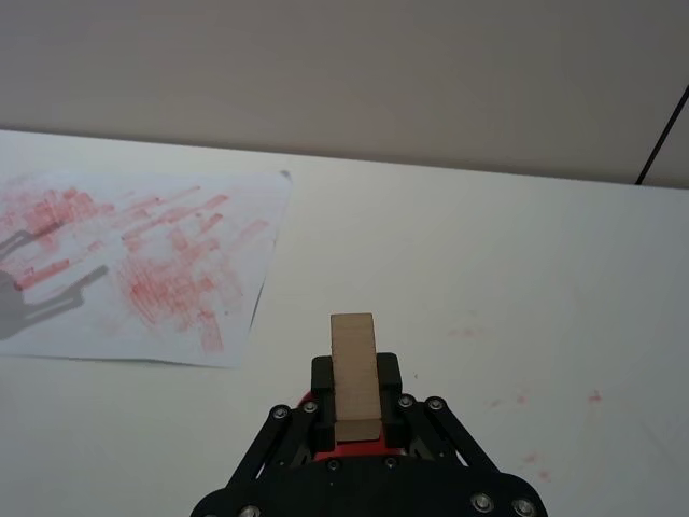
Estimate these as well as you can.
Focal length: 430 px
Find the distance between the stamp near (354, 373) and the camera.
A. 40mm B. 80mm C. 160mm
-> C.
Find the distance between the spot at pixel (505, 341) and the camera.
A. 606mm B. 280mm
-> B.
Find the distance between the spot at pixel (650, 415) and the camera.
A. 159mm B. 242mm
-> B.
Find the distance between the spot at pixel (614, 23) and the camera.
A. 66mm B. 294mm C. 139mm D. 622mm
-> B.
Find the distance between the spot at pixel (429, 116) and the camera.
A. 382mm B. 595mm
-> A.
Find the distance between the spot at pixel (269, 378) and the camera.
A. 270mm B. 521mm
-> A.
